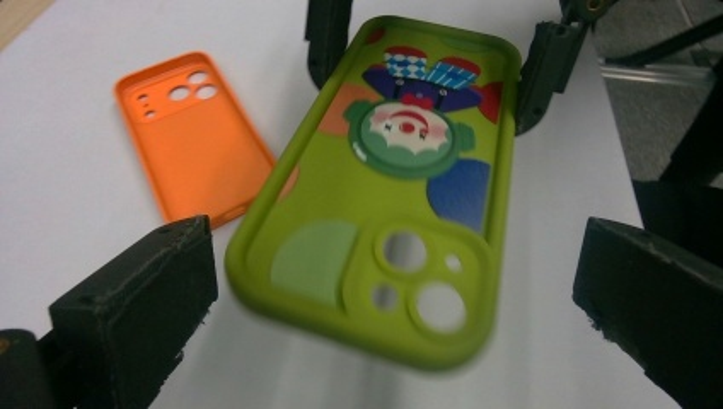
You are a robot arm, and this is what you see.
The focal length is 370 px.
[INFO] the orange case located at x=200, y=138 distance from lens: 25.8 centimetres
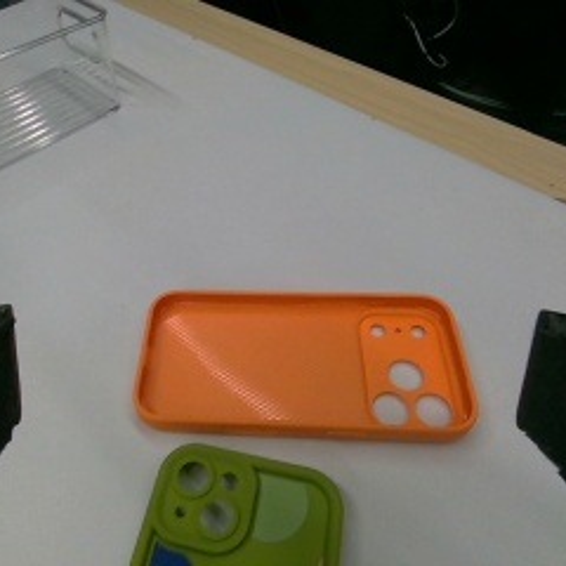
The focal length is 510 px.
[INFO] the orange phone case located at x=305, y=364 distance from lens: 24.9 centimetres
